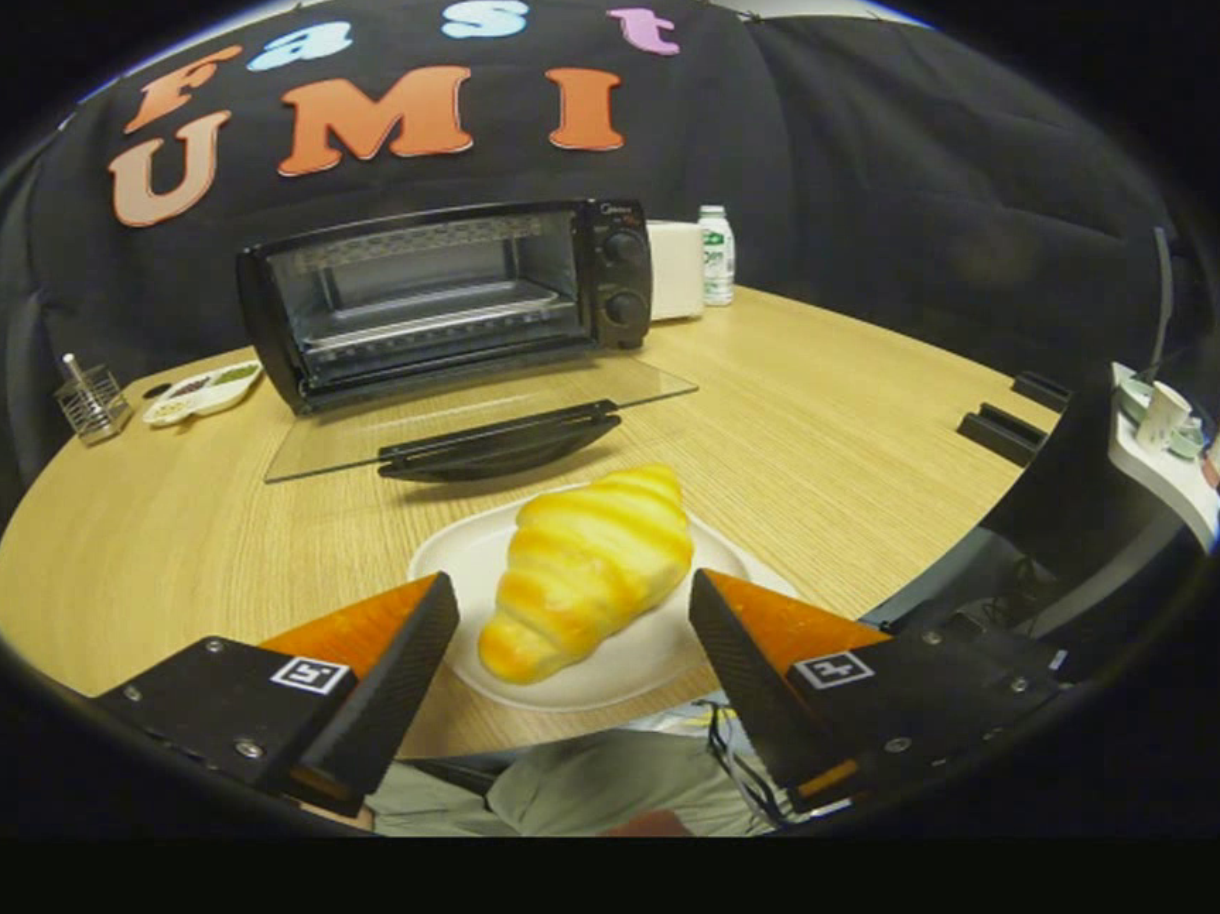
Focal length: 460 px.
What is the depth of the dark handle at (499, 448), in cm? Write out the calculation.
Physical span ≈ 14.2 cm
Opposite edges: (380, 475), (618, 423)
Apparent span = √((618 - 380)² + (475 - 423)²) = 244 px
Depth = focal length × physical span / apparent span = 460 × 14.2 / 244 = 26.8 cm
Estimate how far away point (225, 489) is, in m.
0.29
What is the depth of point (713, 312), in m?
0.58
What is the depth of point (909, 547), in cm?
20.6
